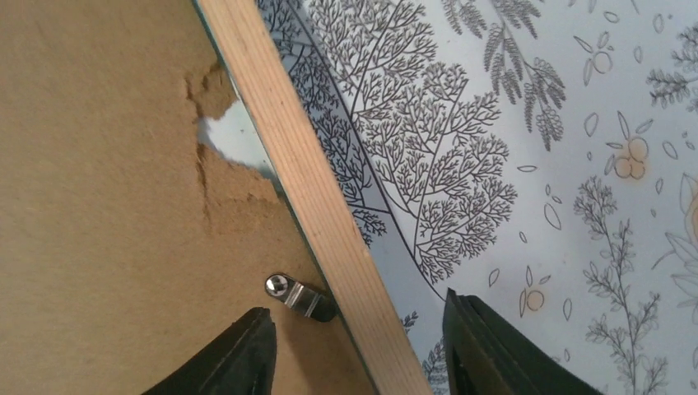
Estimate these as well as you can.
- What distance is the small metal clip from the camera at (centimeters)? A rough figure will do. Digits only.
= 11
